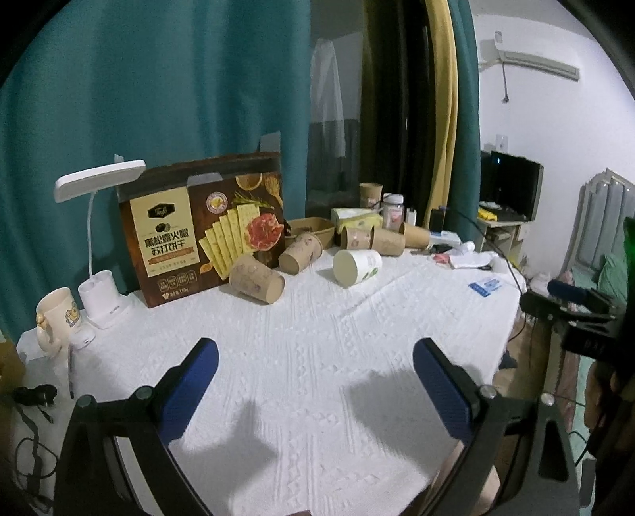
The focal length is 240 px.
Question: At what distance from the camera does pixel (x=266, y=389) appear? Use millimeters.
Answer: 269

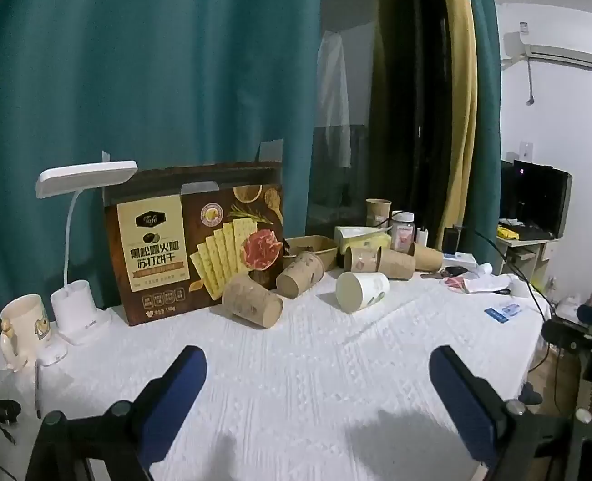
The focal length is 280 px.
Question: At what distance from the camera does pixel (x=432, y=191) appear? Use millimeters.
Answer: 1156

